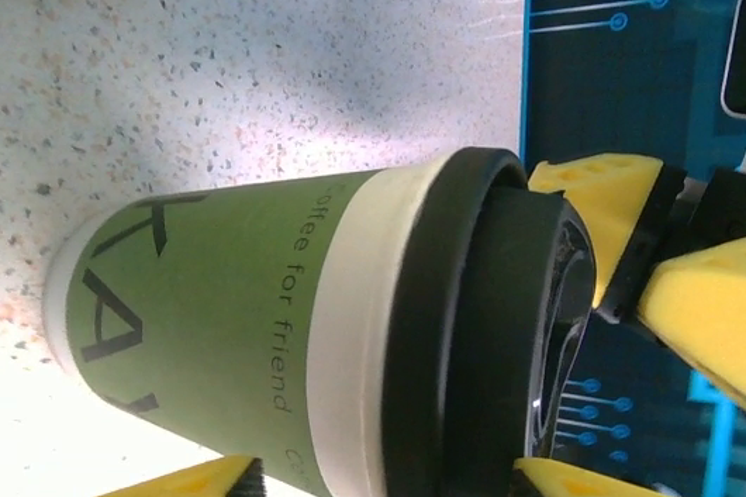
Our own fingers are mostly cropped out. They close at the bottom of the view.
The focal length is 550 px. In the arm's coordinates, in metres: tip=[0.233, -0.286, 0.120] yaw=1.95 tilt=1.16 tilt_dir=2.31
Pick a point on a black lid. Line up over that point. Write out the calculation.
Black lid: pixel (494, 290)
Spot straight below the gripper: (384, 484)
Offset right in the picture ≈ 0.011 m
Offset up in the picture ≈ 0.032 m
Picture right, in the arm's axes = (cos(yaw), sin(yaw)) = (cos(1.95), sin(1.95)) = (-0.370, 0.929)
Picture up, in the arm's axes = (-sin(yaw), cos(yaw)) = (-0.929, -0.370)
Move = offset right * picture right + offset up * picture up = 0.011 * (-0.370, 0.929) + 0.032 * (-0.929, -0.370) = (-0.034, -0.002) m
Goal = tip + move = (0.233, -0.286) + (-0.034, -0.002) = (0.199, -0.288) m
Length of the move = sqrt((-0.034)^2 + (-0.002)^2) = 0.034 m
Lined up before the move (within 0.02 m)? 0.034 >= 0.02, so no
